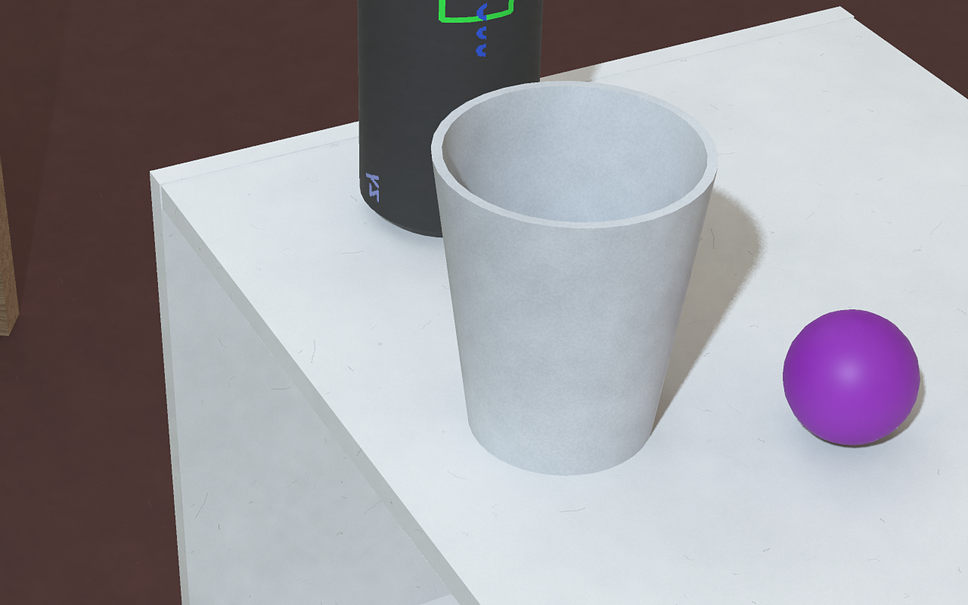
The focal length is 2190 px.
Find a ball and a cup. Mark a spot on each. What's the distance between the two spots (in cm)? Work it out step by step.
Ball: at (851, 376), depth: about 62.3 cm
Cup: at (569, 287), depth: about 58.5 cm
Gap in the image plane: about 8.6 cm
Depth gap = 62.3 - 58.5 = 3.8 cm
Straight-line distance = sqrt(gap in the image plane^2 + depth gap^2) = sqrt(8.6^2 + 3.8^2) = 9.4 cm
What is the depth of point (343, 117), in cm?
359.1
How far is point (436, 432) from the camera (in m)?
0.649
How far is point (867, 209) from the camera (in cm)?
75.7
